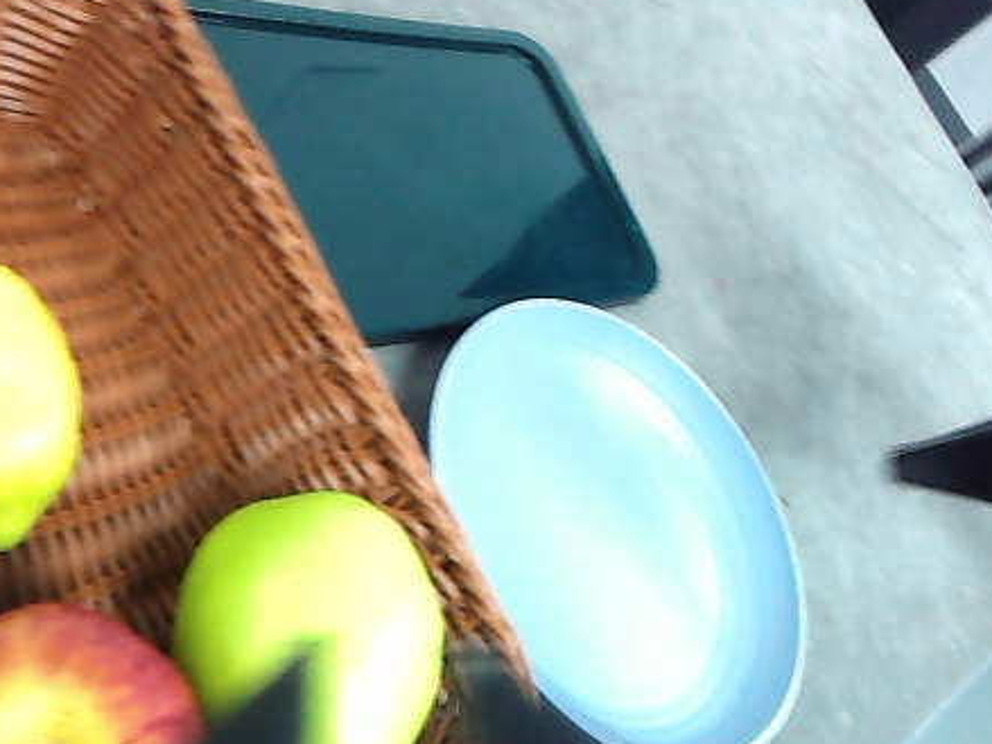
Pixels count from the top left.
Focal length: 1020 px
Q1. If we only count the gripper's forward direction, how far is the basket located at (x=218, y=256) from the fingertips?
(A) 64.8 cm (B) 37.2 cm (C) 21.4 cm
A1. C

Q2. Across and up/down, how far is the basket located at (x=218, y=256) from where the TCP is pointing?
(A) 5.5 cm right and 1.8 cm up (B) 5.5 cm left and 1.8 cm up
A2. B

